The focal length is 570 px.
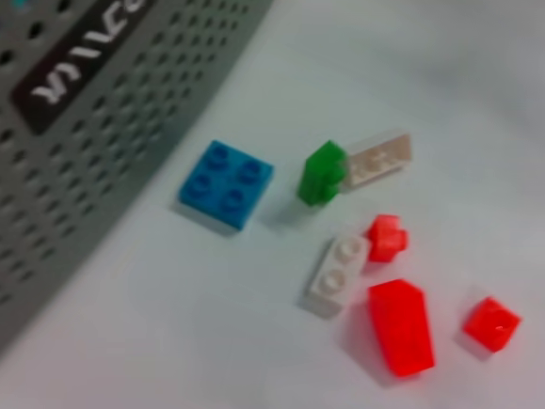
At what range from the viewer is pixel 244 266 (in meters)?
0.24

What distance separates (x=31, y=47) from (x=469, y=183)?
0.20 meters

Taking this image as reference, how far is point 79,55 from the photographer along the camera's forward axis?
6.18 inches

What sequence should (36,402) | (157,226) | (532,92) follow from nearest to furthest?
(36,402) < (157,226) < (532,92)

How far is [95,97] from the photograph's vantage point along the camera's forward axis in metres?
0.17

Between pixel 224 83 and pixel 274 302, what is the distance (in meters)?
0.11

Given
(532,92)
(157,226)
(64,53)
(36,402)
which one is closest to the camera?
(64,53)

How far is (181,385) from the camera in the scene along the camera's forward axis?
0.720 ft

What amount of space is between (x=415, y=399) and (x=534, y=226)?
97mm

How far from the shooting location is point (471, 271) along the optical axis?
0.25m

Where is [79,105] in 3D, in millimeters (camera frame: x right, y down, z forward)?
(-56, -29, 169)

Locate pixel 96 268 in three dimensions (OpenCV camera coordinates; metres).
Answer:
(-0.073, 0.027, 0.238)

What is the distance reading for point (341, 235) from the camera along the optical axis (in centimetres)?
24.2

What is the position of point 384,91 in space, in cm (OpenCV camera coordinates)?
(5.6, -5.6, 28.7)

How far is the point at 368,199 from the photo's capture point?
0.26 m

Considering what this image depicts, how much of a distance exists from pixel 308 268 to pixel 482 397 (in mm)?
84

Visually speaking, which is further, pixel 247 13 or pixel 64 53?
pixel 247 13

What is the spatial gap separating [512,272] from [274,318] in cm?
10.5

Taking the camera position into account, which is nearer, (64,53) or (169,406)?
(64,53)

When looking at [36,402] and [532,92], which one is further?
[532,92]

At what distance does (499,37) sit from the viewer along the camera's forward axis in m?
0.31

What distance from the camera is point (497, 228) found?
0.842ft
